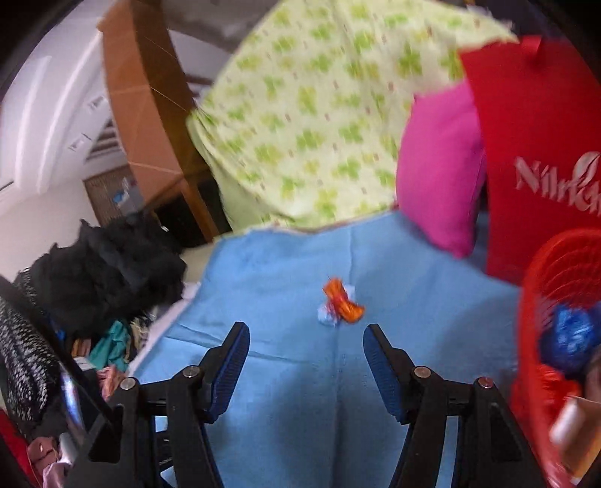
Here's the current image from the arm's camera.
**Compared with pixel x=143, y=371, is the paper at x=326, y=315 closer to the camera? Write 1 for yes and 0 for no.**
1

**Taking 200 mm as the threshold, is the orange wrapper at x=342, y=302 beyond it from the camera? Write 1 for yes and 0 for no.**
1

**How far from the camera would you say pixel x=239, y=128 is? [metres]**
0.95

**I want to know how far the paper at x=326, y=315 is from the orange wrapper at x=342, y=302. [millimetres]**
32

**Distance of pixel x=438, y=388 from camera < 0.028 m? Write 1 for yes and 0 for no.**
0

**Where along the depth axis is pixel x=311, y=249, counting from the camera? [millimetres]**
662

